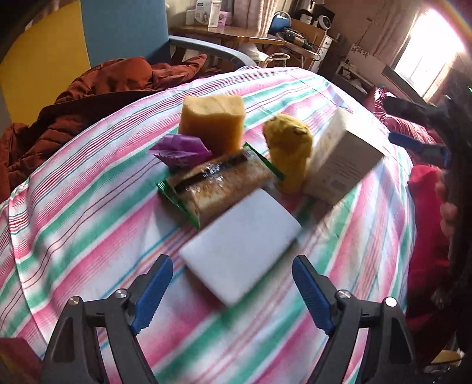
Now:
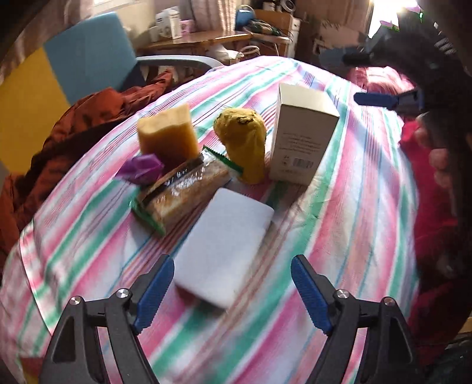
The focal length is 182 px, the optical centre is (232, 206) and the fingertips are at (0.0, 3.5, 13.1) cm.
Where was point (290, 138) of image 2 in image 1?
[338, 160]
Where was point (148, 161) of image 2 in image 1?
[192, 144]
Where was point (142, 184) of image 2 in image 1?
[175, 166]
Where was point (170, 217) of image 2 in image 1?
[207, 210]
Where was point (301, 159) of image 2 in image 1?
[338, 181]
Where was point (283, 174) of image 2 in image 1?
[318, 191]
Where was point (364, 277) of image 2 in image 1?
[368, 296]
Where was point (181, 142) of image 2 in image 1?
[228, 133]
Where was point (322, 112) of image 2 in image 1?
[373, 146]
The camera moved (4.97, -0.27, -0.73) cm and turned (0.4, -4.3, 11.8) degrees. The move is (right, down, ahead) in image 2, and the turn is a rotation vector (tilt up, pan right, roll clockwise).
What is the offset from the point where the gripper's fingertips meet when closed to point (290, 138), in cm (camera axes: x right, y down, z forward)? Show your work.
Match in image 1: (338, 160)
Lens distortion: too large to triangulate
Estimated depth ≈ 14.7 cm
Right of the camera ≈ 5.2 cm
Down from the camera ≈ -6.1 cm
Offset = (right, down, depth) - fingertips = (5.2, -6.1, 14.7) - (0.0, 3.5, 13.1) = (5.2, -9.6, 1.6) cm
Would the fingertips close on that exact spot? no
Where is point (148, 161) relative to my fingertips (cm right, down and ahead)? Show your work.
Match in image 1: (192, 144)
Lens distortion: too large to triangulate
Estimated depth ≈ 16.5 cm
Right of the camera ≈ -8.4 cm
Down from the camera ≈ -4.5 cm
Offset = (right, down, depth) - fingertips = (-8.4, -4.5, 16.5) - (0.0, 3.5, 13.1) = (-8.4, -8.0, 3.4) cm
Would the fingertips close on that exact spot? no
